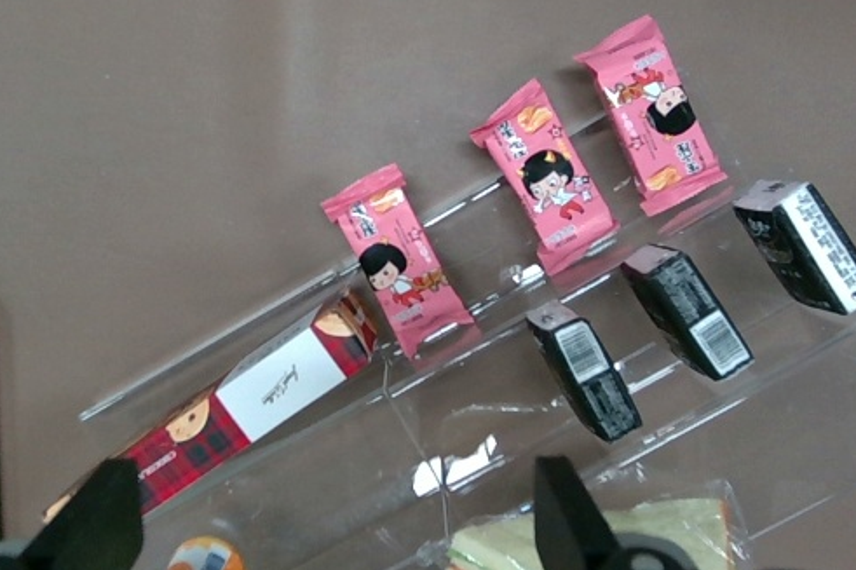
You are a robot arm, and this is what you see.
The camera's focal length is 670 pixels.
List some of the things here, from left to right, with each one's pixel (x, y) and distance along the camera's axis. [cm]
1. red plaid box: [335, 340]; 41.0 cm
2. pink snack packet: [380, 225]; 44.9 cm
3. pink snack packet: [527, 140]; 43.9 cm
4. small black box: [588, 377]; 37.3 cm
5. small black box: [666, 283]; 36.7 cm
6. pink snack packet: [670, 154]; 43.6 cm

